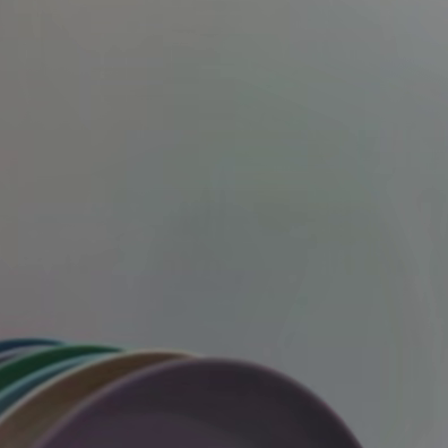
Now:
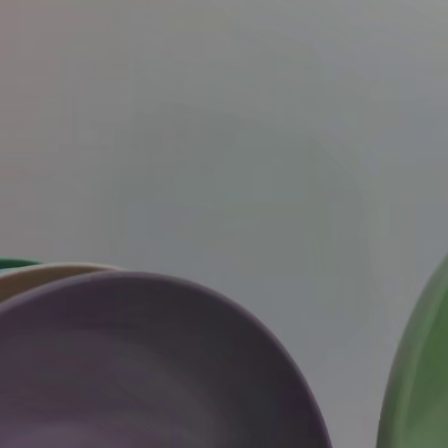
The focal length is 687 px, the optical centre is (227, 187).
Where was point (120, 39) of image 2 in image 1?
[171, 136]
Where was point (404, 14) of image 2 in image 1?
[430, 94]
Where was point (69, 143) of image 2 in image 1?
[130, 233]
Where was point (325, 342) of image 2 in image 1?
[378, 411]
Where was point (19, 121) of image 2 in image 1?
[85, 217]
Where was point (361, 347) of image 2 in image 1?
[414, 416]
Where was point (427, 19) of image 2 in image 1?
out of view
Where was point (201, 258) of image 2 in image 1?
[255, 335]
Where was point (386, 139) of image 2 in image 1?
[422, 212]
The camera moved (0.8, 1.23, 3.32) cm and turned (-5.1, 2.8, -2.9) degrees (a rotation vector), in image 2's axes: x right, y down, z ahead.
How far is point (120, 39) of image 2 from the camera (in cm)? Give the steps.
Match in image 1: (171, 136)
Lens distortion: small
Corrected for the turn = (171, 136) rotated by (5.1, -2.8, 2.9) degrees = (141, 70)
Shift in y = 70 - 39 = 31 px
Pixels from centre = 70 - 187 = -117 px
Depth = (focal length · move down - pixels from centre · move ahead) / shift = (687 · 1.23 - (-117) · 3.32) / 31 = (845.01 - (-388.44)) / 31 = 1233.45 / 31 = 39.8 cm
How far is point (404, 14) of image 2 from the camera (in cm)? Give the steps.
Match in image 1: (430, 94)
Lens distortion: small
Corrected for the turn = (430, 94) rotated by (5.1, -2.8, 2.9) degrees = (403, 42)
Shift in y = 42 - 14 = 28 px
Pixels from centre = 42 - 187 = -145 px
Depth = (focal length · move down - pixels from centre · move ahead) / shift = (687 · 1.23 - (-145) · 3.32) / 28 = (845.01 - (-481.4)) / 28 = 1326.41 / 28 = 47.4 cm
